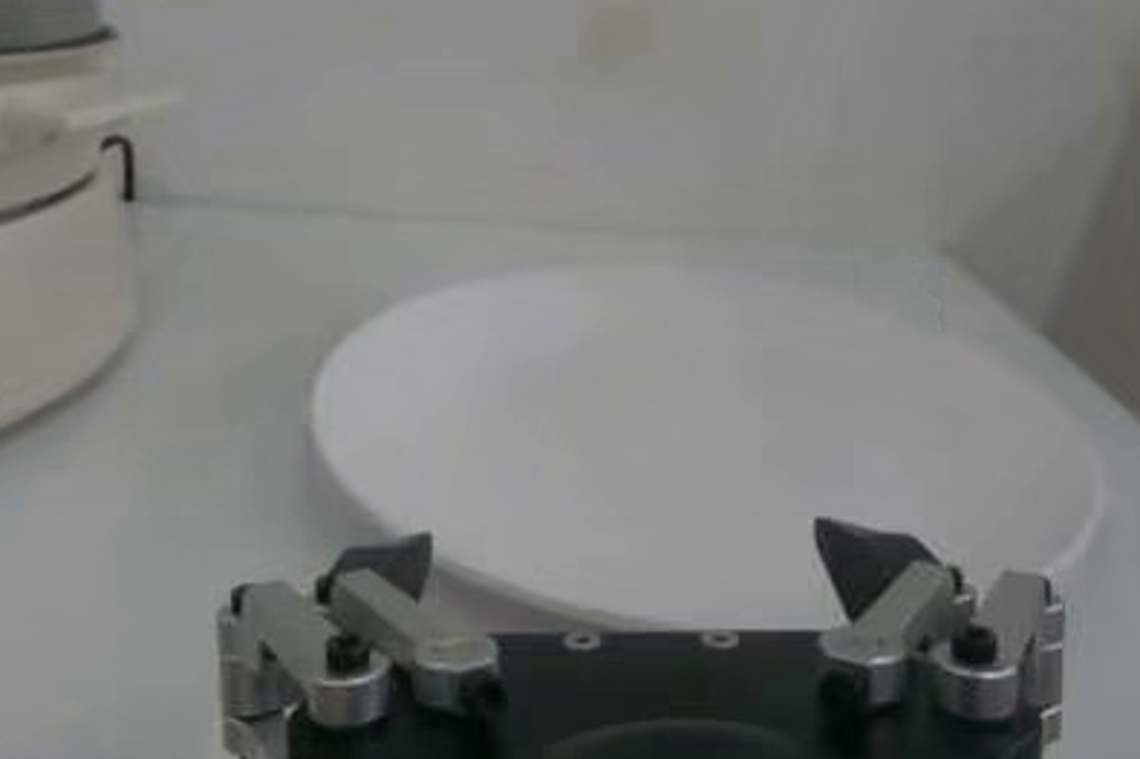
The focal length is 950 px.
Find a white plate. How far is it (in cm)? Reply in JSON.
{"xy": [607, 419], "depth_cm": 41.8}
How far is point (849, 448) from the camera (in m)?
0.405
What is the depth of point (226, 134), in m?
0.701
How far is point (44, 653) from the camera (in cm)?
27.2
